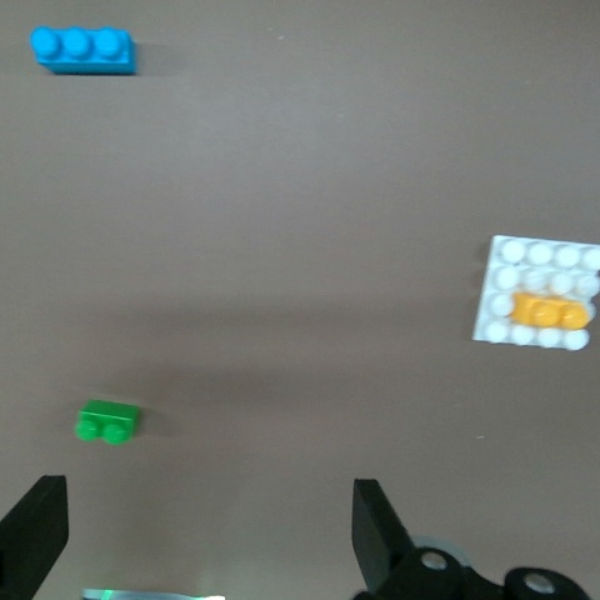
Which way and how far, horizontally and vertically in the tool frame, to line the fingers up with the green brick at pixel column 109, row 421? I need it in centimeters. left by 14.8 cm; down by 11.1 cm
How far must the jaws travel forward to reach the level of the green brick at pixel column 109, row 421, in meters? 0.400 m
